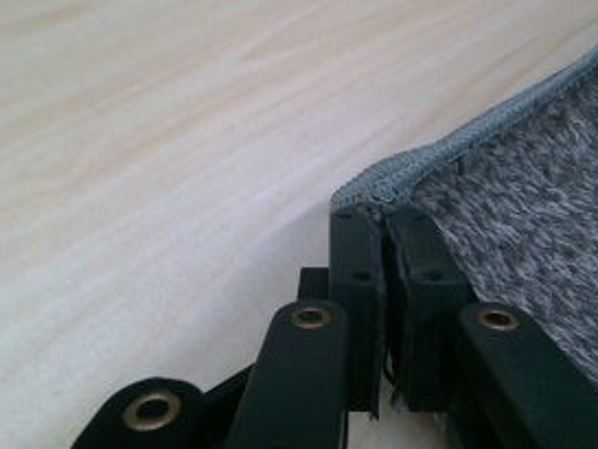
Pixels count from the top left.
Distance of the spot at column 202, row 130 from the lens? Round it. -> Estimated at 17 centimetres.
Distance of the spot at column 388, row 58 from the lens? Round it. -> Estimated at 19 centimetres.
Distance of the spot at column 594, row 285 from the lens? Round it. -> Estimated at 14 centimetres.
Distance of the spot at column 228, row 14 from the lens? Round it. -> Estimated at 19 centimetres.
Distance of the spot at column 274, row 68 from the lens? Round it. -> Estimated at 18 centimetres.
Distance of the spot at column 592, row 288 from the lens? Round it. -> Estimated at 14 centimetres.
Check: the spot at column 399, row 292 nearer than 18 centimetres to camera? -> Yes
